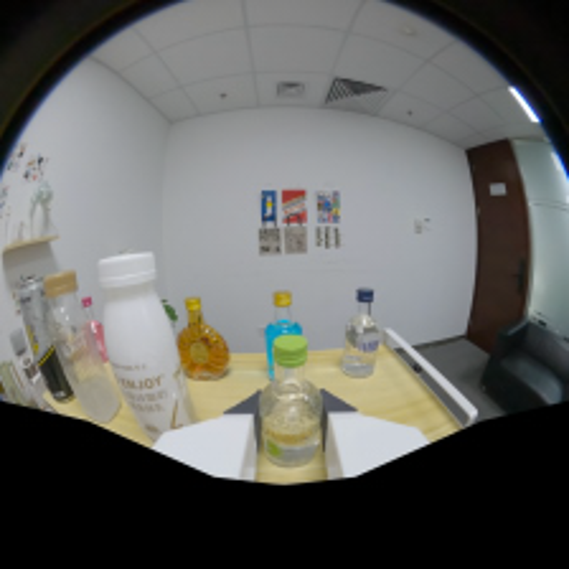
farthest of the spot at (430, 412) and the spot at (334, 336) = The spot at (334, 336).
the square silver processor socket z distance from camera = Not visible.
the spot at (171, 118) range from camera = 148.7 centimetres.
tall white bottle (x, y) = (140, 349)
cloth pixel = Not found.
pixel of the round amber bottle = (199, 346)
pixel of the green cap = (290, 351)
